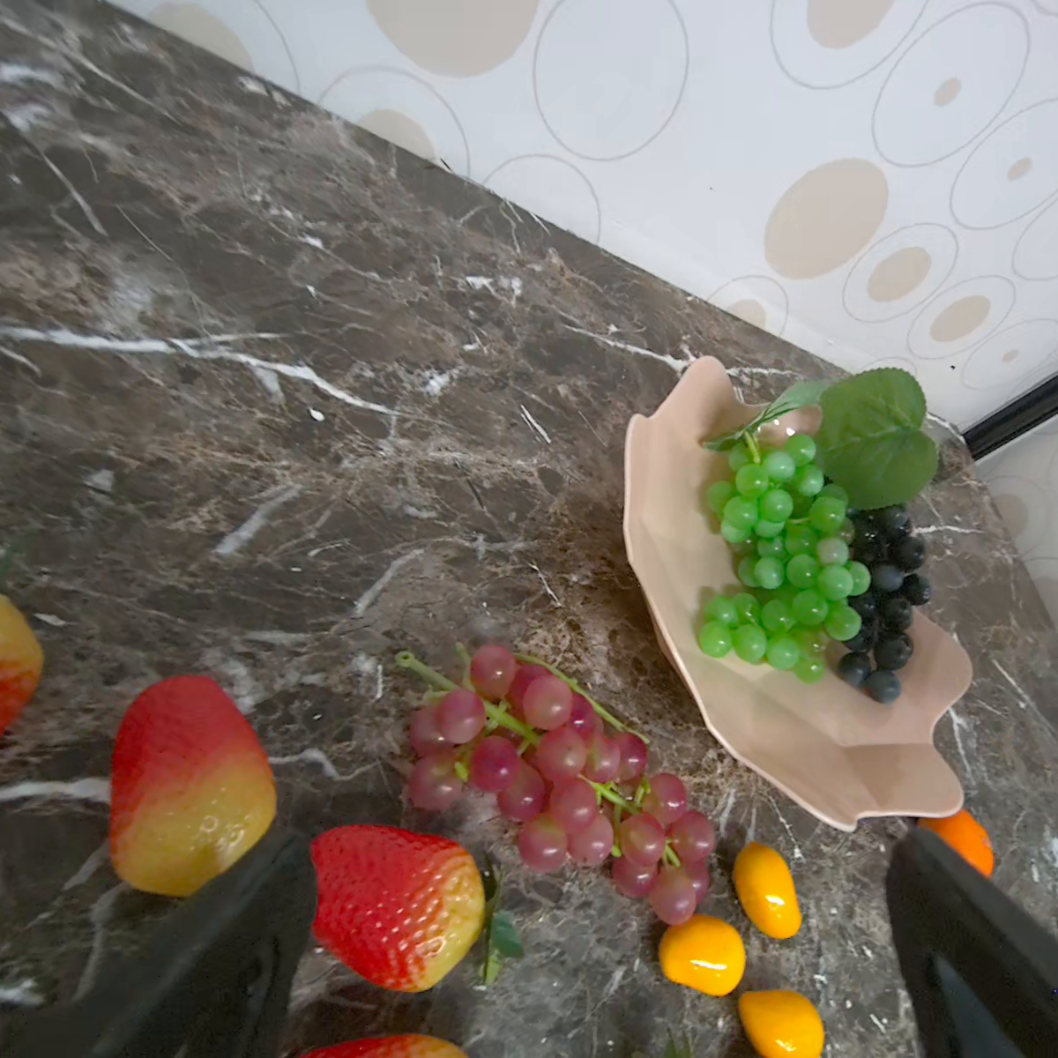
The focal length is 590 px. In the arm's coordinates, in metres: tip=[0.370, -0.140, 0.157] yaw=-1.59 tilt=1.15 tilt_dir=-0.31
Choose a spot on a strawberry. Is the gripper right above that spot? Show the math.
Strawberry: at (395, 902)
Spot straight below the gripper: (377, 917)
Offset right in the picture ~ 0.004 m
Offset up in the picture ~ 0.004 m
Picture right, in the arm's axes = (cos(yaw), sin(yaw)) = (cos(-1.59), sin(-1.59)) = (-0.019, -1.000)
Picture up, in the arm's axes = (-sin(yaw), cos(yaw)) = (1.000, -0.019)
Move = offset right * picture right + offset up * picture up = 0.004 * (-0.019, -1.000) + 0.004 * (1.000, -0.019) = (0.004, -0.004) m
Target = tip + move = (0.370, -0.140) + (0.004, -0.004) = (0.374, -0.144) m
Distance to move = sqrt(0.004**2 + (-0.004)**2) = 0.006 m
Lined up (within 0.02 m)? 0.006 < 0.02, so yes
